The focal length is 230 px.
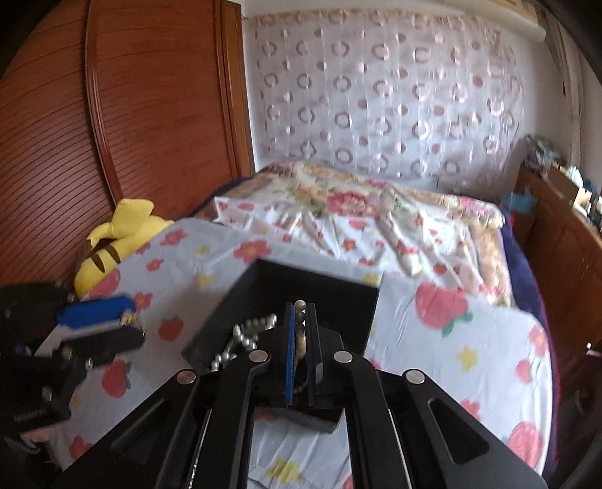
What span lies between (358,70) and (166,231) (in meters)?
1.810

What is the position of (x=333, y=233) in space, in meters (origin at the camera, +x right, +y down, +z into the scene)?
(0.120, -0.071, 0.819)

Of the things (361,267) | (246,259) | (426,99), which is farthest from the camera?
(426,99)

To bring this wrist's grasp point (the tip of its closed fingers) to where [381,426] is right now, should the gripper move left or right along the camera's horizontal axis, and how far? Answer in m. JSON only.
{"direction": "right", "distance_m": 0.021}

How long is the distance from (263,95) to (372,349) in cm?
221.9

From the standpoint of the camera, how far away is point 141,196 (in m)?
0.734

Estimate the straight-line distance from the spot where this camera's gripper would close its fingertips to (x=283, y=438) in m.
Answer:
0.118

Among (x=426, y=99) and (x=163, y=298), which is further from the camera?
(x=426, y=99)

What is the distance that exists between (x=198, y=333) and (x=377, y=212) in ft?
2.970

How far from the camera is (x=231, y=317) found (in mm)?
208

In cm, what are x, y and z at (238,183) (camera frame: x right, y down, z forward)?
(-33.2, -37.9, 118.6)

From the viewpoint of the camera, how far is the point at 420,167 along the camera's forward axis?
1632 mm

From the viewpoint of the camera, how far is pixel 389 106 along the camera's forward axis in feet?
4.702

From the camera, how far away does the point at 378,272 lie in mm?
290

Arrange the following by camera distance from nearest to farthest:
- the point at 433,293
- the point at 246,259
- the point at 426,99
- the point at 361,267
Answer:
the point at 433,293 < the point at 361,267 < the point at 246,259 < the point at 426,99

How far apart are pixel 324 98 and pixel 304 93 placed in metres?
0.178

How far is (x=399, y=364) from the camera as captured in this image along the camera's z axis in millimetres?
192

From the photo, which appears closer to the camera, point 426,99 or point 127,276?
point 127,276

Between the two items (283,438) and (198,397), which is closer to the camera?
(198,397)

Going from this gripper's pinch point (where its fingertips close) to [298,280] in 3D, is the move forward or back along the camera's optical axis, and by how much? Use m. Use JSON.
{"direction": "forward", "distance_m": 0.096}

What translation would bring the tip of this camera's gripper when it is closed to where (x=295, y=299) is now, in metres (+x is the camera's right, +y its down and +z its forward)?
(-0.005, 0.010, 0.106)

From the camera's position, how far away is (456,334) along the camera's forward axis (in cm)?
20.6

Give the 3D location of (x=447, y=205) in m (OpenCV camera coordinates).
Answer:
(0.732, -0.240, 0.966)

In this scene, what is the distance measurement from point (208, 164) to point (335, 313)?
3.554 ft

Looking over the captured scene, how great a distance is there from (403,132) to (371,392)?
1942 millimetres

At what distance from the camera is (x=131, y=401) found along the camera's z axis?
0.508 ft

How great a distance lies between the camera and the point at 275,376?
0.071 metres
